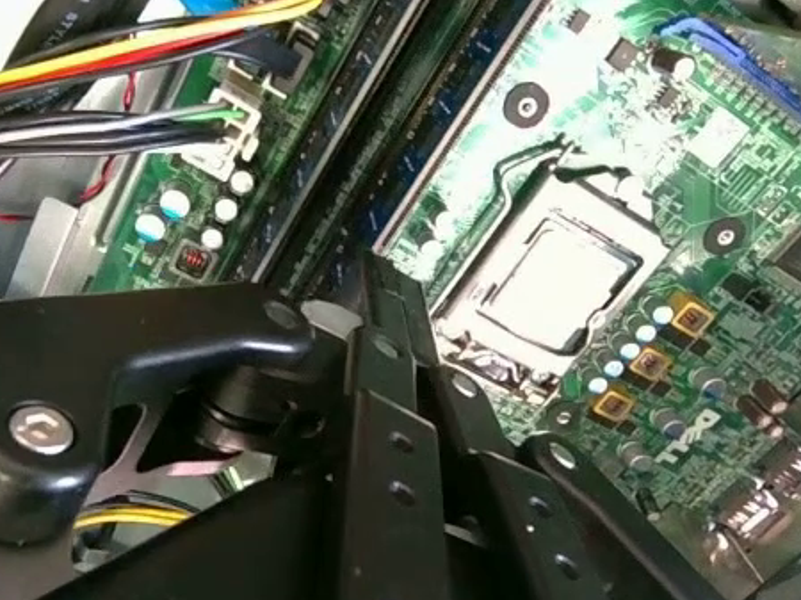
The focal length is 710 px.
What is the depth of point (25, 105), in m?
0.131
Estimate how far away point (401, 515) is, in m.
0.082
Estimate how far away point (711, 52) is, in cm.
16.7
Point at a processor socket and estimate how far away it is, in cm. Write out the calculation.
Pixel: (565, 259)
Edge pixels: (494, 350), (613, 199)
Apparent span = √((613 - 494)² + (350 - 199)²) = 192 px
True span ≈ 5.5 cm
Distance from the camera = focal length · true span / apparent span = 710 · 5.5 / 192 = 20.3 cm
